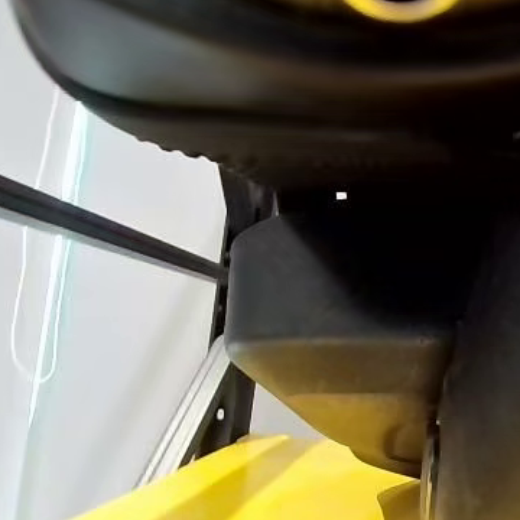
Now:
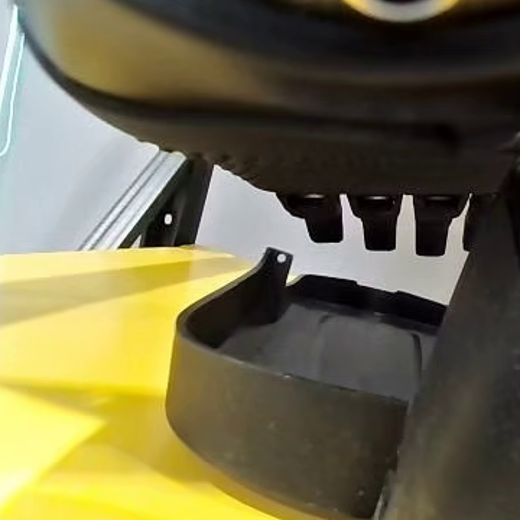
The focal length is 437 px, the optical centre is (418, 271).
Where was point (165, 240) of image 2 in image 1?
[220, 438]
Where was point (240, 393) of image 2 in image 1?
out of view
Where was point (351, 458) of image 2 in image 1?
out of view
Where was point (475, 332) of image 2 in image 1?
on the gripper
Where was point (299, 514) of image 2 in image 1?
out of view
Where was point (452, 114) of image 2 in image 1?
on the gripper
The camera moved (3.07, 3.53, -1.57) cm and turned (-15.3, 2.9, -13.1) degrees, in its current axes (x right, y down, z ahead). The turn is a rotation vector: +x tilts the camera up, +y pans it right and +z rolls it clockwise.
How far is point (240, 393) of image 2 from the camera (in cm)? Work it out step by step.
In image 1: out of view, so can't triangulate
Depth by eye: about 12.5 cm
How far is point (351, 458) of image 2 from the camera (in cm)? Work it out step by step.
In image 1: out of view, so can't triangulate
Depth by eye: about 12.0 cm
